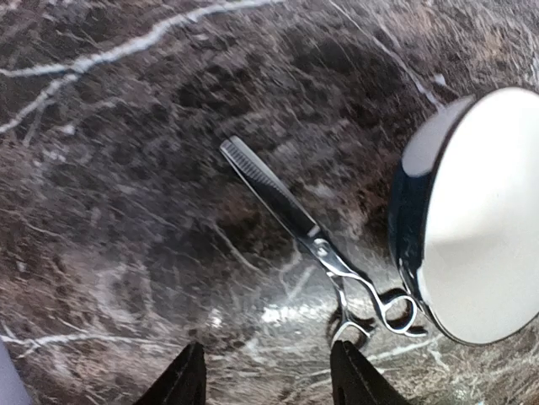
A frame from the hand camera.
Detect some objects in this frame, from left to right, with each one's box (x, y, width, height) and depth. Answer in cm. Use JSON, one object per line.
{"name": "silver thinning scissors", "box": [221, 137, 205, 206], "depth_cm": 15.1}
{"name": "white round object", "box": [417, 88, 122, 256], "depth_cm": 9.4}

